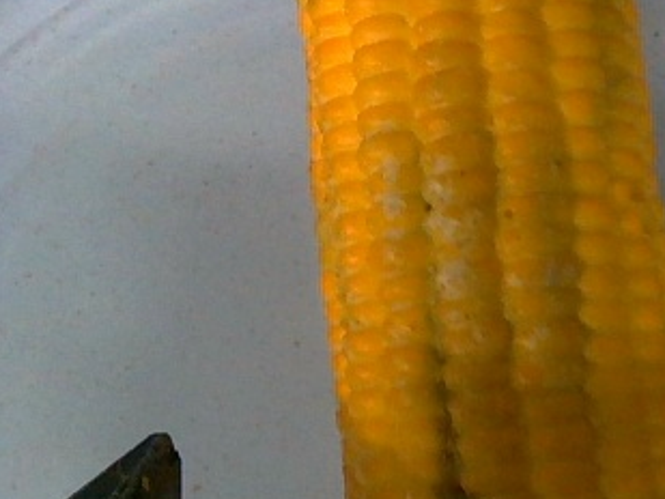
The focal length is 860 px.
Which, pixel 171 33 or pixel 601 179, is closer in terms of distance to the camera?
pixel 601 179

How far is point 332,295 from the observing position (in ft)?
0.318

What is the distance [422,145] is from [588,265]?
0.84 inches

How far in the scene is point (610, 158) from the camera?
0.088 m

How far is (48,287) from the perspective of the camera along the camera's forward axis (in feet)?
0.471

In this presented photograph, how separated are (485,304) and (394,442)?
0.055 ft

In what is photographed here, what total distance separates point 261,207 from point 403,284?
5.7 cm

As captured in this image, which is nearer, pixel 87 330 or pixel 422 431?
pixel 422 431

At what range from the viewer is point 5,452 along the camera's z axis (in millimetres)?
140

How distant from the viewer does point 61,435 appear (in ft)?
0.458

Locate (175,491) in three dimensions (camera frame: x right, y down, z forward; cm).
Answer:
(-1.8, 2.9, 10.5)

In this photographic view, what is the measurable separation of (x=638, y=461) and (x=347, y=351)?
0.107 ft

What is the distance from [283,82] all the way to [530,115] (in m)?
0.064

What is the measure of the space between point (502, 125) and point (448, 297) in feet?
0.062

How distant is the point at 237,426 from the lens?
0.136 meters

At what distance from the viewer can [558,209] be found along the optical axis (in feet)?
0.282

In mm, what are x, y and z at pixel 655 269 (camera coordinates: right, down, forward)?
(34, 2, 88)

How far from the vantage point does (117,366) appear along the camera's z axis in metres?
0.140

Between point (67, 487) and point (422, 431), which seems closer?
point (422, 431)

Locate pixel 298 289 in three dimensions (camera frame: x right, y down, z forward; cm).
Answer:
(-0.5, 0.6, 13.8)

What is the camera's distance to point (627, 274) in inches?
3.38
